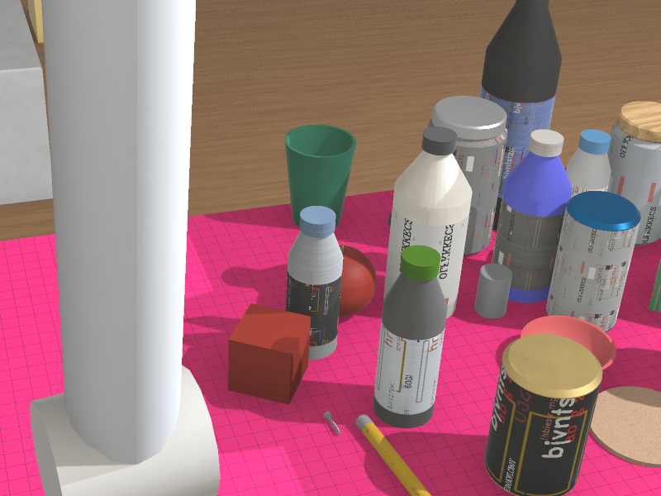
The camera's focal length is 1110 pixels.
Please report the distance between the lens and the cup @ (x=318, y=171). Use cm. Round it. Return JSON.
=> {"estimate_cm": 111}
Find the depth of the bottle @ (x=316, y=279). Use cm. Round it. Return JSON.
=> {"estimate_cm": 93}
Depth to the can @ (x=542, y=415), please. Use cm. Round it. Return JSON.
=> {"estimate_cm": 80}
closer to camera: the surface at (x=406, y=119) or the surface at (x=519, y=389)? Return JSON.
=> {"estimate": "surface at (x=519, y=389)"}
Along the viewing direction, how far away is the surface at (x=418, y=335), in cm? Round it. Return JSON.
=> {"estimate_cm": 86}
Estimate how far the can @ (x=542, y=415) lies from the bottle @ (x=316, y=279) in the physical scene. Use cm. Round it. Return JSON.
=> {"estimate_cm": 23}
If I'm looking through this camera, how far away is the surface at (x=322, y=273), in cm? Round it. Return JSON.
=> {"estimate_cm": 93}
